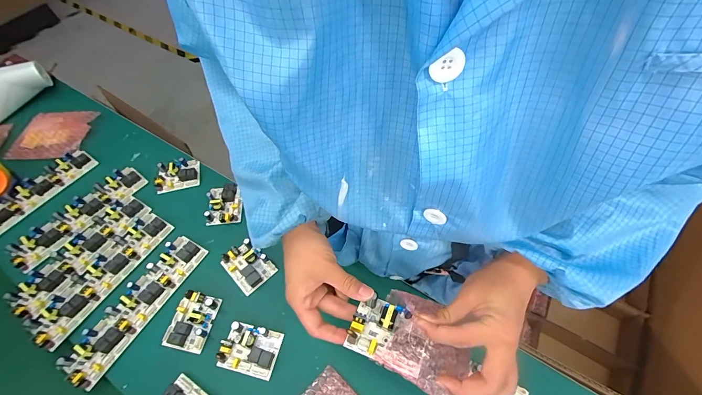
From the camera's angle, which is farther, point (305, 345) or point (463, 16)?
point (305, 345)

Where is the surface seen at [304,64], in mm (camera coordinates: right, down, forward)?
(-27, -75, 184)

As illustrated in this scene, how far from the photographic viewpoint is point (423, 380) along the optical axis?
32.2cm

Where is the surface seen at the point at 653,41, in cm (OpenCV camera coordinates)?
(14.0, -7.2, 15.0)

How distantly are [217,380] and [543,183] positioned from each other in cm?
48.6

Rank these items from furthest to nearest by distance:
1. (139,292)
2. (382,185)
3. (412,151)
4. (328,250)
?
(139,292)
(328,250)
(382,185)
(412,151)

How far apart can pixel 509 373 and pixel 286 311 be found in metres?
0.33

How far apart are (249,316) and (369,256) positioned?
22.4 cm

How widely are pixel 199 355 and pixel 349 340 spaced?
0.27m

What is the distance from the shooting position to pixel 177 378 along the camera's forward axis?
0.47 m

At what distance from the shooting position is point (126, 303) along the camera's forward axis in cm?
50.6

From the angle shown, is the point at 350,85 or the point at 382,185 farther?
the point at 382,185

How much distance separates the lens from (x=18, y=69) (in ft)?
2.67

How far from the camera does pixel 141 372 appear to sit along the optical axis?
1.571 ft

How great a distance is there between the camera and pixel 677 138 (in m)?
0.16

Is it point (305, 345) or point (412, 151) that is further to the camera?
point (305, 345)

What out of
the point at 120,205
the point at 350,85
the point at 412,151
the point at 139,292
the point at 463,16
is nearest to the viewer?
the point at 463,16

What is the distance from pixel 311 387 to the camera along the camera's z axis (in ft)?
1.48

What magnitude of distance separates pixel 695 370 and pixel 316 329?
2.108 feet

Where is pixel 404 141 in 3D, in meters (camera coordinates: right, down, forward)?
(0.042, -0.044, 0.252)

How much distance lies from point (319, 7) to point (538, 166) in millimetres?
183

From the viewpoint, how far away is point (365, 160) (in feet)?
0.87

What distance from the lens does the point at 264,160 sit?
0.39 m
